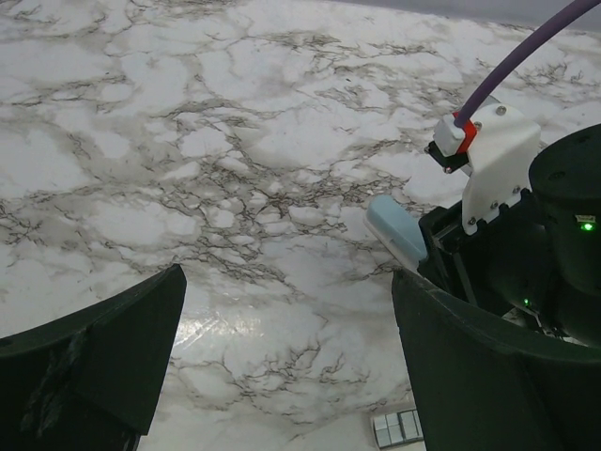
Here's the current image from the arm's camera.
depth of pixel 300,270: 39.2 centimetres
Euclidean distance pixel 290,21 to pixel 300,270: 35.7 centimetres
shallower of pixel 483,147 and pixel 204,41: Pixel 483,147
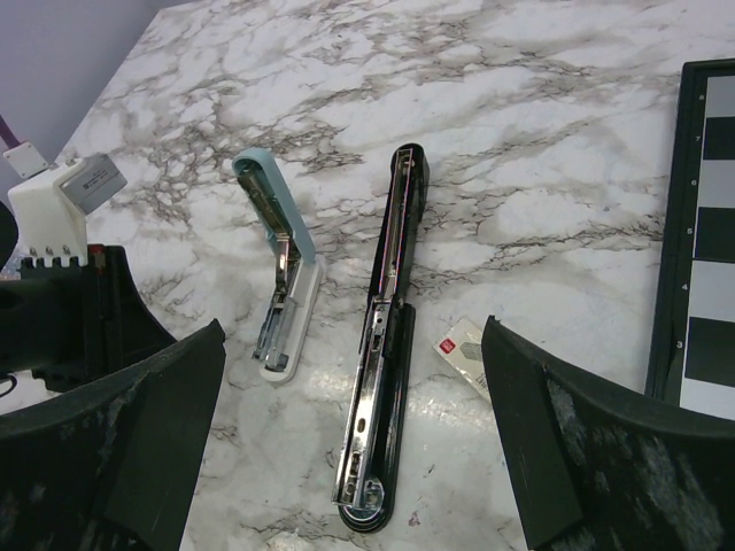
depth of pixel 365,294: 35.9 centimetres
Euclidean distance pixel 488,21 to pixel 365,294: 31.1 centimetres
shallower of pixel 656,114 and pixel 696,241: Pixel 696,241
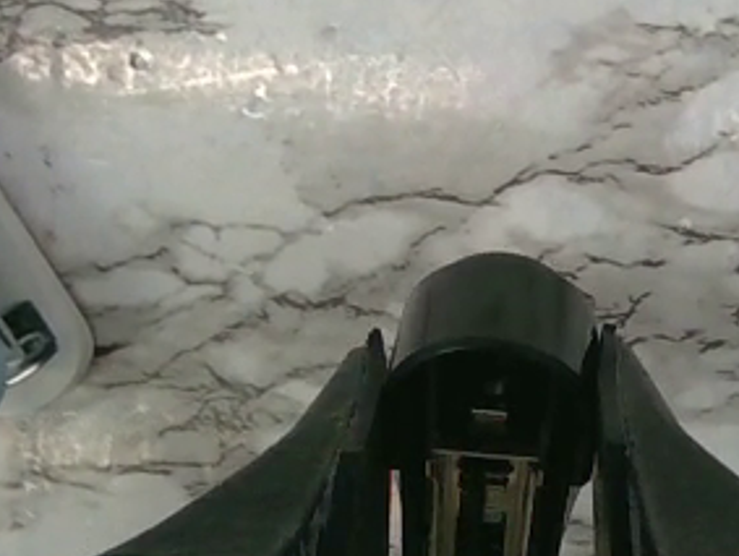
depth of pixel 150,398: 24.2 centimetres
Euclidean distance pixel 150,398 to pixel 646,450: 16.1 centimetres
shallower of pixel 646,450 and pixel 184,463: Pixel 646,450
